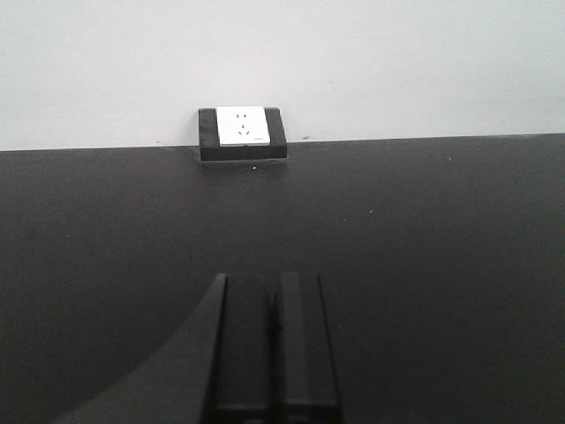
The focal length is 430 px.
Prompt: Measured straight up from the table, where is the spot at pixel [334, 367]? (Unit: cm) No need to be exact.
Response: 20 cm.

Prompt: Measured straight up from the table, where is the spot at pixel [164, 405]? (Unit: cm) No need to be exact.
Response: 20 cm.

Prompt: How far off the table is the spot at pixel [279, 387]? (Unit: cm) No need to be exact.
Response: 20 cm.

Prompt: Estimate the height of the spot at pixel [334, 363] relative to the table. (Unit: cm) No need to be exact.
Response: 20 cm.

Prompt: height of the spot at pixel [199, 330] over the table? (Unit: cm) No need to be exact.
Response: 20 cm.

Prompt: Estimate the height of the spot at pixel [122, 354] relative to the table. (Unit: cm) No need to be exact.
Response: 0 cm.

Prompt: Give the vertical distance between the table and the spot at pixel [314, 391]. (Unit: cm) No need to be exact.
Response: 20 cm.

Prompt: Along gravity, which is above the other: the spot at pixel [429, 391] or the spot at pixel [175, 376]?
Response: The spot at pixel [175, 376].

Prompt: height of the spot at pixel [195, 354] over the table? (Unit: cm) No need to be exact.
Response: 20 cm.

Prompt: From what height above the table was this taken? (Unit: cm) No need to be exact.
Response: 26 cm.

